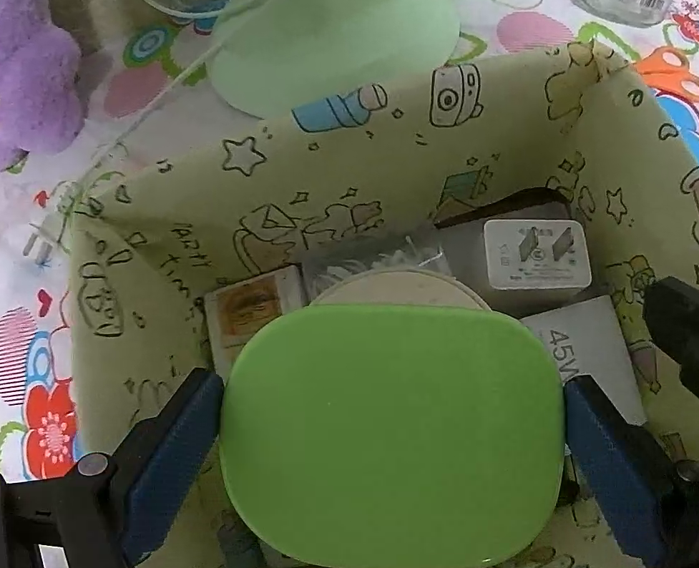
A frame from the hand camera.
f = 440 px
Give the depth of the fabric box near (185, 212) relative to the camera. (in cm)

13.4 centimeters

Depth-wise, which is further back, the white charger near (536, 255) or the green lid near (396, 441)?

the white charger

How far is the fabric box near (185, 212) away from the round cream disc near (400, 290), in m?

0.076 meters

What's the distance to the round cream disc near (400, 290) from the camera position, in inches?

5.8 inches

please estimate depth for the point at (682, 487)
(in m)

0.055 meters

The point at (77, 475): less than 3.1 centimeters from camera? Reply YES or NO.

NO

